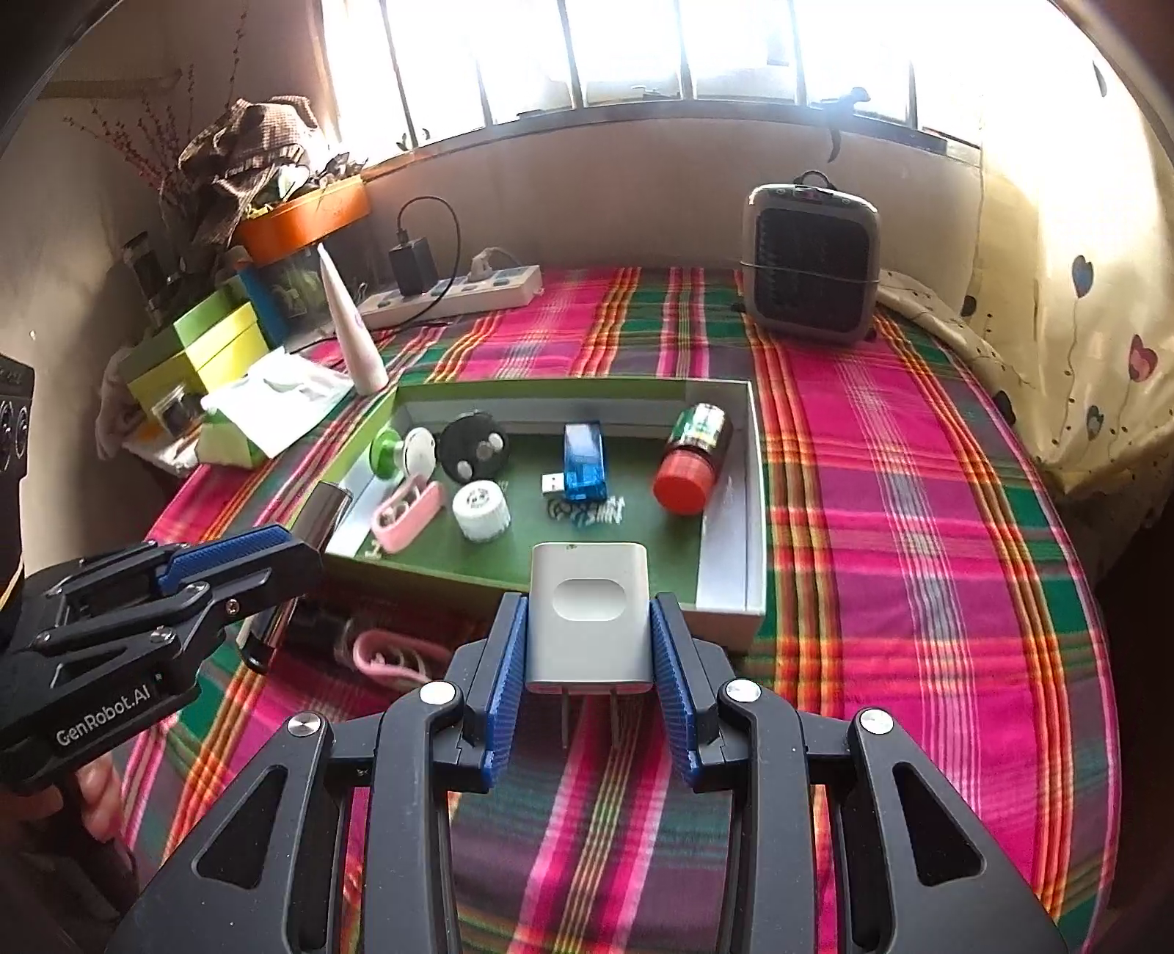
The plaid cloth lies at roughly 8 inches from the camera.
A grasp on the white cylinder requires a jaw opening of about 1 inch.
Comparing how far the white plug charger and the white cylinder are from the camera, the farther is the white cylinder.
